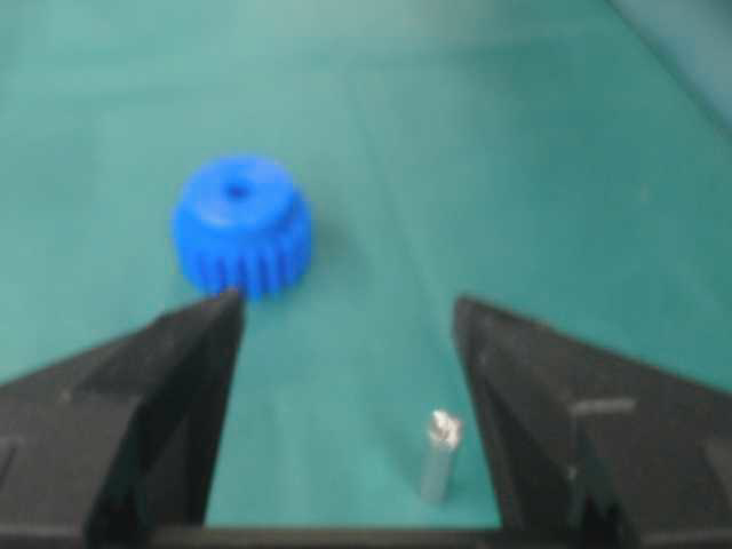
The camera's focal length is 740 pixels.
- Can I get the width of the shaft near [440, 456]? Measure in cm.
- 1.0 cm
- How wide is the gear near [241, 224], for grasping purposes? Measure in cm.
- 6.4 cm
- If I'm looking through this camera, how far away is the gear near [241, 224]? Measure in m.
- 0.329 m
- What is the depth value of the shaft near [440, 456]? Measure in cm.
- 26.7 cm
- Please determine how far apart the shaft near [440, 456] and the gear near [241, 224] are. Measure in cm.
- 13.6 cm
